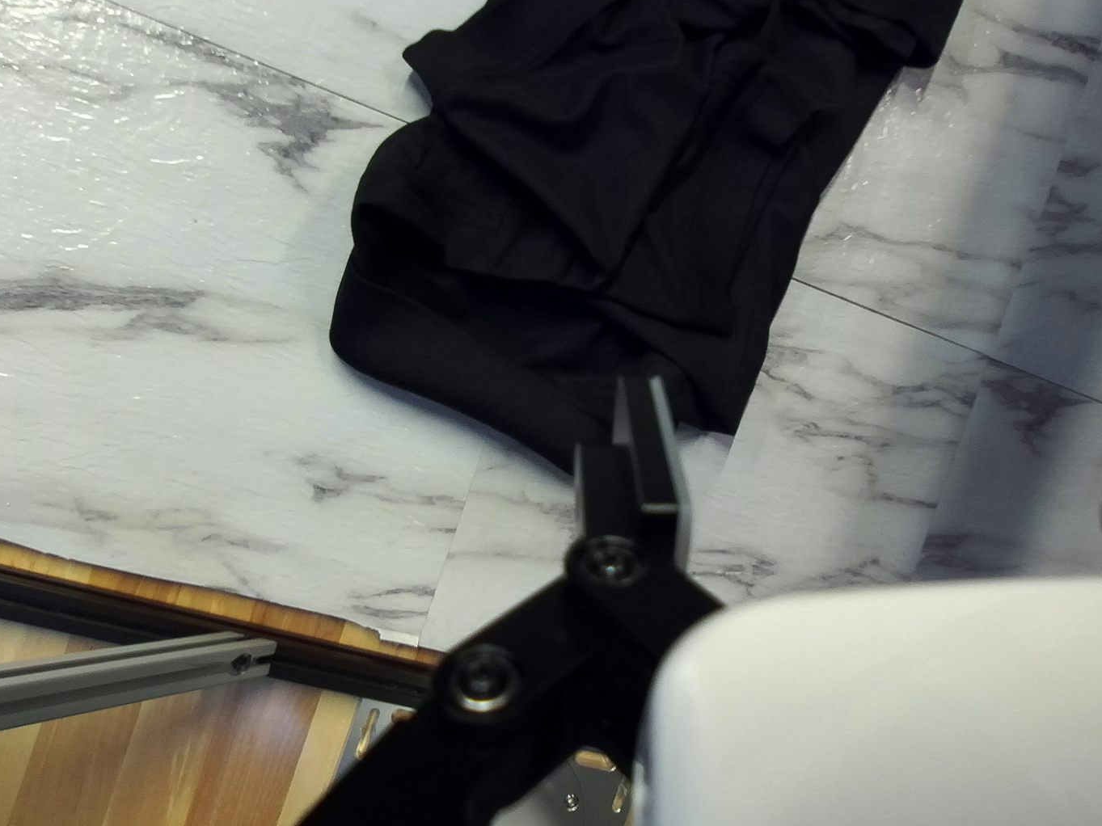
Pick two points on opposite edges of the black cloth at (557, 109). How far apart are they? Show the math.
True span ≈ 24.2 cm
Edges: (418, 42), (804, 228)
Apparent span = √((804 - 418)² + (228 - 42)²) = 428 px
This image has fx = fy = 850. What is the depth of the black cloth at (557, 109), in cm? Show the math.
Distance = focal length × true span / apparent span = 850 × 24.2 / 428 = 48.1 cm
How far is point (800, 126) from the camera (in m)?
0.483
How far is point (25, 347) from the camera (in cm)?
42.0
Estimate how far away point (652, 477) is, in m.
0.113
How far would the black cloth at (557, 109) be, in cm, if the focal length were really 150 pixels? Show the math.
Distance = focal length × true span / apparent span = 150 × 24.2 / 428 = 8.5 cm
